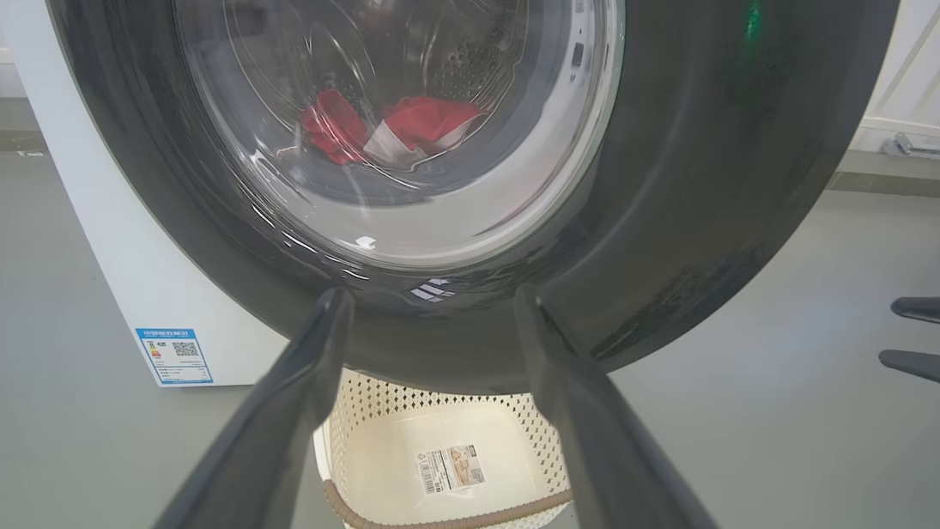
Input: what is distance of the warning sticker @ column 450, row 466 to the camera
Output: 51.5 centimeters
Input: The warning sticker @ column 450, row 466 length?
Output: 7.4 centimeters
